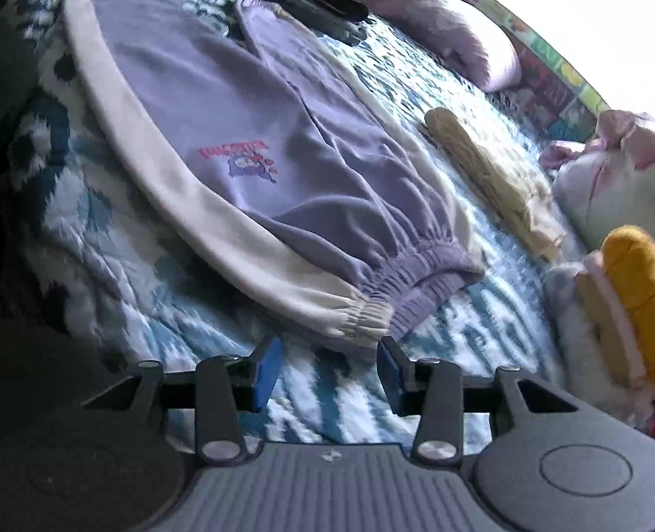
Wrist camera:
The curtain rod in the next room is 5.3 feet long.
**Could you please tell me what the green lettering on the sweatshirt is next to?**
The lettering is actually red, and it's next to a small cartoon figure.

**Depth to the gathered waistband at <383, 298>, please. Reply in plain English.**
Around 8.9in.

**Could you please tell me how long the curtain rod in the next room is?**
5.3 feet

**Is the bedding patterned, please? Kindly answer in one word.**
Yes

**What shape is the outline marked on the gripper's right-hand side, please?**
It is an oval.

